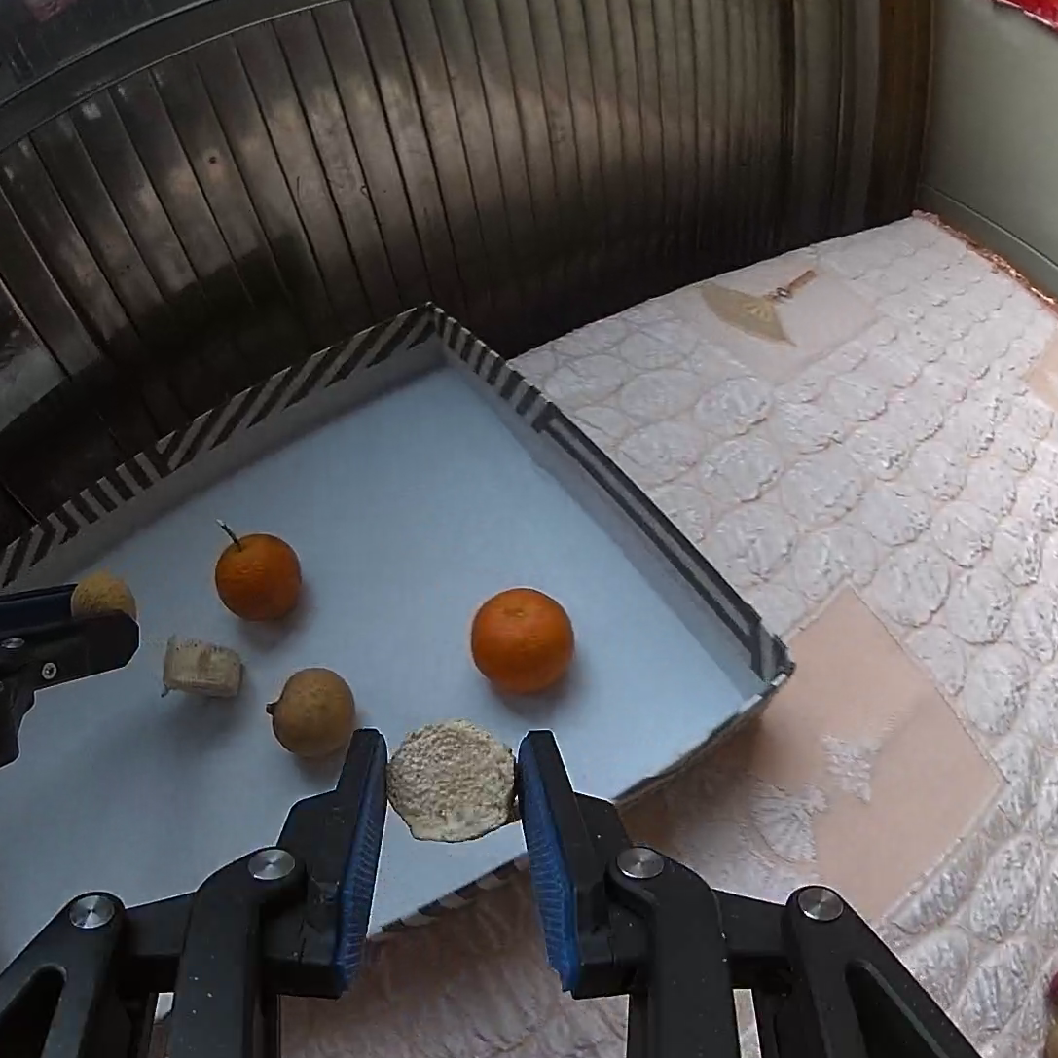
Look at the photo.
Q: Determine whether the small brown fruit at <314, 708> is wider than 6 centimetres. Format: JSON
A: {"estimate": false}
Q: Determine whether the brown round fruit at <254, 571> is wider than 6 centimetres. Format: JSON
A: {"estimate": false}
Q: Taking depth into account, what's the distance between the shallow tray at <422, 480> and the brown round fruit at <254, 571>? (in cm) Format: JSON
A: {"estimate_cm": 8.3}
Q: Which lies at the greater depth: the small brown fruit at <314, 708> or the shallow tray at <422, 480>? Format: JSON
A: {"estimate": "shallow tray"}
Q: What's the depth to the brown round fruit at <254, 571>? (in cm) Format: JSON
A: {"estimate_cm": 20.5}
